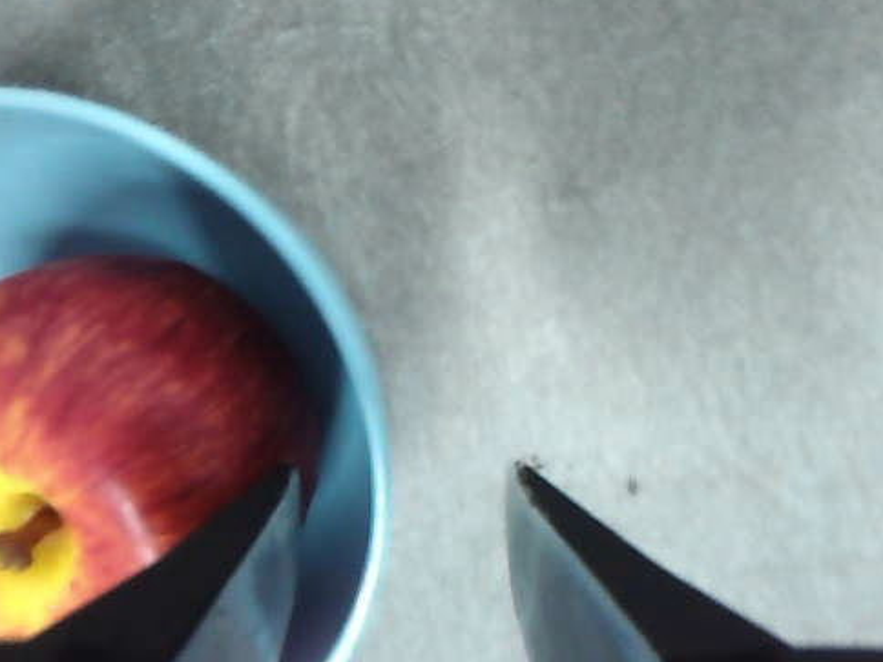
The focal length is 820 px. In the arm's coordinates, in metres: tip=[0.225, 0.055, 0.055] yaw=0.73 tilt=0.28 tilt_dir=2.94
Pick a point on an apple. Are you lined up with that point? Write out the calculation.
Apple: at (66, 436)
Spot straight below the gripper: (408, 484)
Gap right in the image ≈ -0.047 m
Gap up in the image ≈ 0.011 m
Image right, in the arm's axes = (cos(yaw), sin(yaw)) = (cos(0.73), sin(0.73)) = (0.745, 0.667)
Image up, in the arm's axes = (-sin(yaw), cos(yaw)) = (-0.667, 0.745)
Move = gap right × image right + gap up × image up = -0.047 × (0.745, 0.667) + 0.011 × (-0.667, 0.745) = (-0.042, -0.023) m
New position = tip + move = (0.225, 0.055) + (-0.042, -0.023) = (0.183, 0.032) m
Distance to move = √((-0.042)² + (-0.023)²) = 0.048 m
Lined up (within 0.02 m)? 0.048 ≥ 0.02, so no
